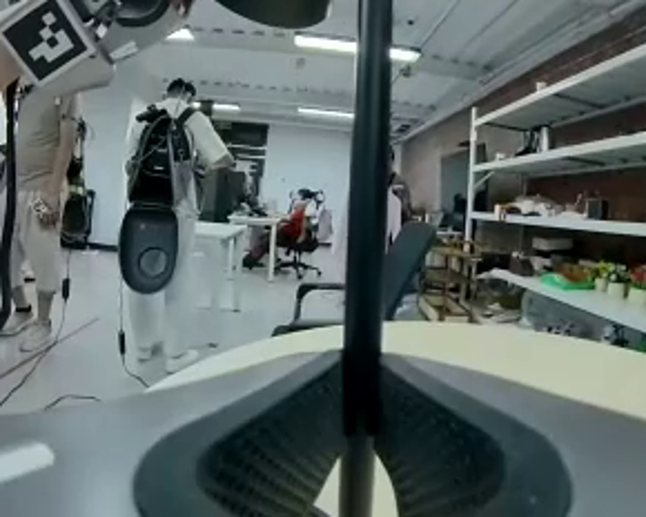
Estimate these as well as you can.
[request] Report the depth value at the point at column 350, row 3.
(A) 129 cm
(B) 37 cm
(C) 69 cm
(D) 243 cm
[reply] (D)
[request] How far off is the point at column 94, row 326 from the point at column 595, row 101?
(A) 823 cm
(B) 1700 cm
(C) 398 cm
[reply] (C)
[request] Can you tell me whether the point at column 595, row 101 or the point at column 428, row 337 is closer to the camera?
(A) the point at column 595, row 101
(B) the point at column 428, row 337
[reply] (B)
